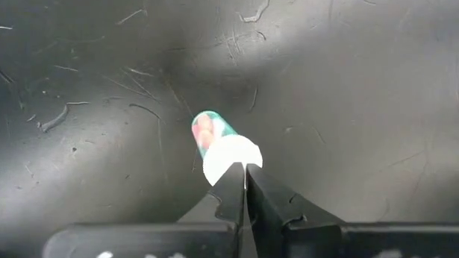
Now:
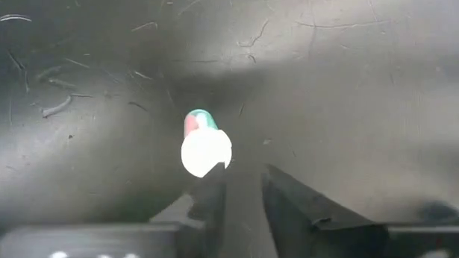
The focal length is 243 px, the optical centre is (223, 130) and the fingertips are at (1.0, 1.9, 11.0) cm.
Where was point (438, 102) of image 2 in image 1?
out of view
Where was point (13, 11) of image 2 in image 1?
out of view
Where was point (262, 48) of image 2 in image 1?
[271, 22]
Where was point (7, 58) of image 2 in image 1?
out of view
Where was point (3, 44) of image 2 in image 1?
out of view
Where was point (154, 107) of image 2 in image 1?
[158, 106]
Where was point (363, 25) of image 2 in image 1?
out of view
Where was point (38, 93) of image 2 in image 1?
[33, 107]
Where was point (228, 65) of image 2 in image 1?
[235, 46]
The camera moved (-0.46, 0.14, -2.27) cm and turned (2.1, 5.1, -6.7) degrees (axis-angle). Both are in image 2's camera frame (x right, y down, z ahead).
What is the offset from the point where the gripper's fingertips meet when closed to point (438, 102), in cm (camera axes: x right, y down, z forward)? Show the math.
Match in image 1: out of view, so can't triangulate
Depth: about 21.6 cm
Right of the camera: about 19.5 cm
Down from the camera: about -2.5 cm
Offset = (right, down, depth) - fingertips = (19.5, -2.5, 21.6) - (1.0, 1.9, 11.0) = (18.5, -4.4, 10.6) cm
Is that point where the fingertips would close? no
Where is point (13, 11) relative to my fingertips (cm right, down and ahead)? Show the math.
Match in image 1: out of view, so can't triangulate
Depth: about 14.7 cm
Right of the camera = (x - centre x) * depth / focal length = (13 - 223) * 14.7 / 243 = -12.7 cm
Down from the camera = (y - centre y) * depth / focal length = (11 - 130) * 14.7 / 243 = -7.2 cm
Offset = (right, down, depth) - fingertips = (-12.7, -7.2, 14.7) - (1.0, 1.9, 11.0) = (-13.7, -9.1, 3.7) cm
Is that point where the fingertips would close? no
